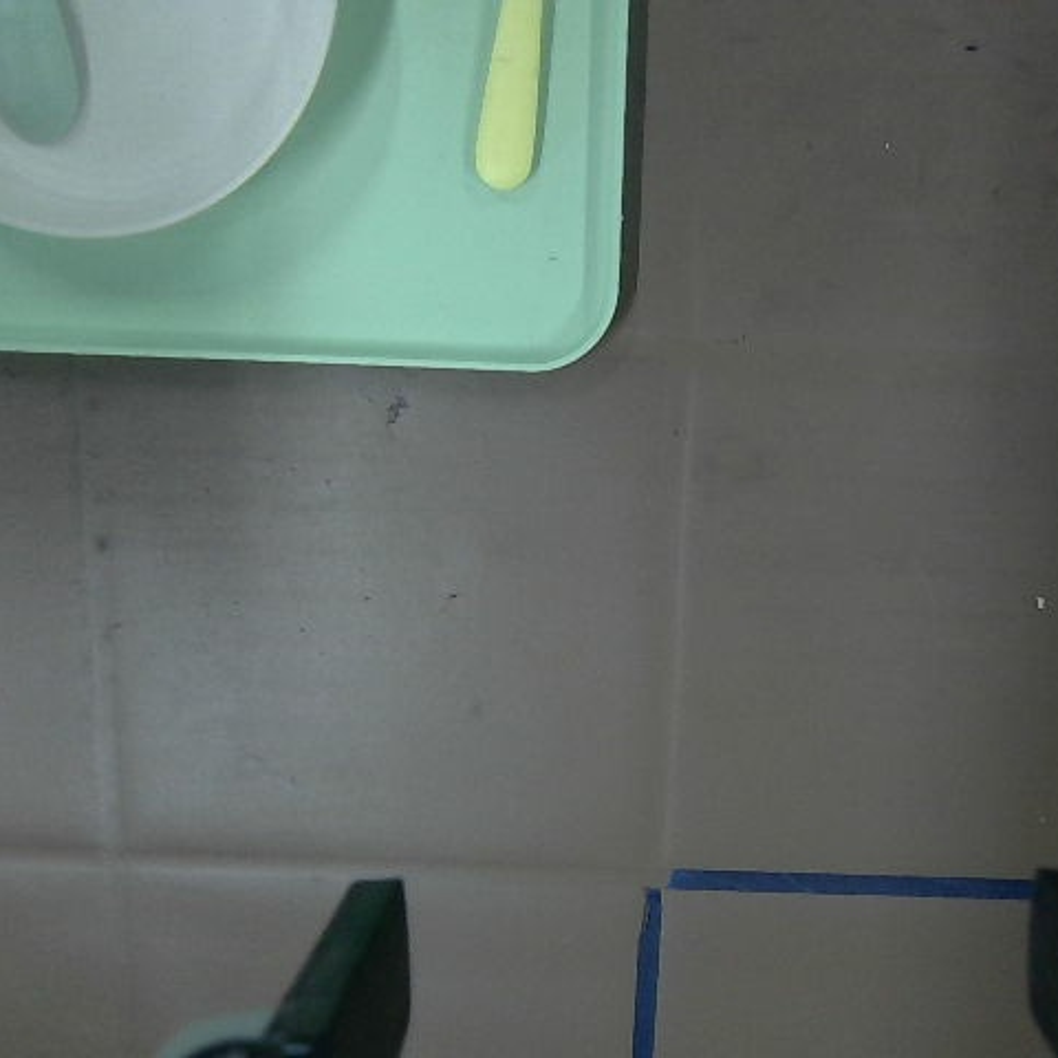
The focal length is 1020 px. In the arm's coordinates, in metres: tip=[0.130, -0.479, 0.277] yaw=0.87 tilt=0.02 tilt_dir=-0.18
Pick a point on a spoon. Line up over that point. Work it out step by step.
Spoon: at (23, 42)
Going straight down, the gripper lands at: (662, 586)
Offset right in the picture ≈ -0.241 m
Offset up in the picture ≈ 0.221 m
Picture right, in the arm's axes = (cos(yaw), sin(yaw)) = (cos(0.87), sin(0.87)) = (0.645, 0.764)
Picture up, in the arm's axes = (-sin(yaw), cos(yaw)) = (-0.764, 0.645)
Move = offset right × picture right + offset up × picture up = -0.241 × (0.645, 0.764) + 0.221 × (-0.764, 0.645) = (-0.324, -0.042) m
Target = tip + move = (0.130, -0.479) + (-0.324, -0.042) = (-0.194, -0.521) m
Distance to move = √((-0.324)² + (-0.042)²) = 0.327 m
Lined up already (within 0.02 m)? 0.327 ≥ 0.02, so no
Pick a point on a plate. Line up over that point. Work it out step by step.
Plate: at (199, 87)
Going straight down, the gripper lands at: (662, 586)
Offset right in the picture ≈ -0.176 m
Offset up in the picture ≈ 0.204 m
Picture right, in the arm's axes = (cos(yaw), sin(yaw)) = (cos(0.87), sin(0.87)) = (0.645, 0.764)
Picture up, in the arm's axes = (-sin(yaw), cos(yaw)) = (-0.764, 0.645)
Move = offset right × picture right + offset up × picture up = -0.176 × (0.645, 0.764) + 0.204 × (-0.764, 0.645) = (-0.269, -0.003) m
Target = tip + move = (0.130, -0.479) + (-0.269, -0.003) = (-0.139, -0.482) m
Distance to move = √((-0.269)² + (-0.003)²) = 0.269 m
Lined up already (within 0.02 m)? 0.269 ≥ 0.02, so no
